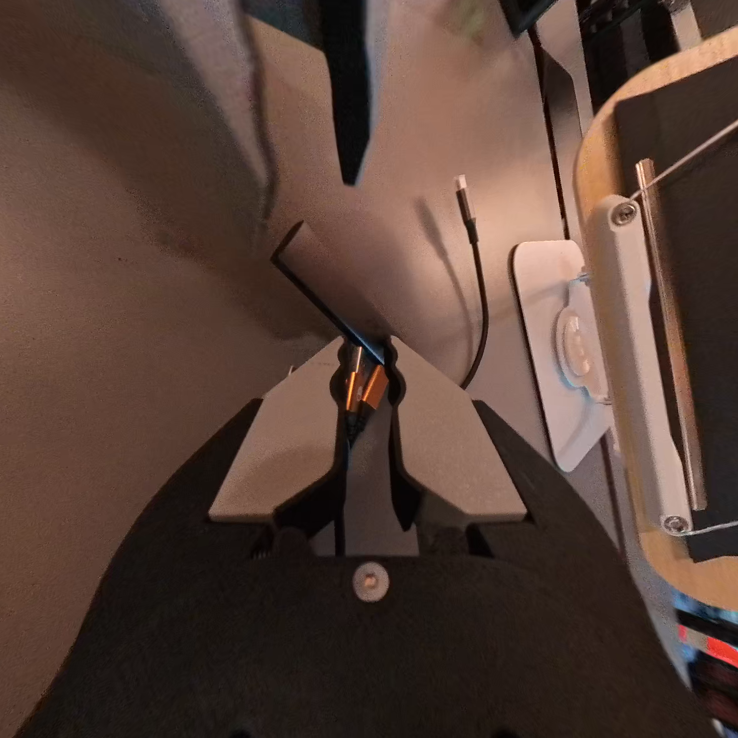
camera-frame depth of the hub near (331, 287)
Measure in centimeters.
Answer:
Around 13.6 cm
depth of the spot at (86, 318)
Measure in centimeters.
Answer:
Around 10.7 cm
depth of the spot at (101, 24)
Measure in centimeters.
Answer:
Around 11.6 cm
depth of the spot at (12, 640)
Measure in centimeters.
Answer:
Around 9.1 cm
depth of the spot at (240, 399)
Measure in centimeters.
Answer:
Around 13.5 cm
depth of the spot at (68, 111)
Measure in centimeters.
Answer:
Around 10.8 cm
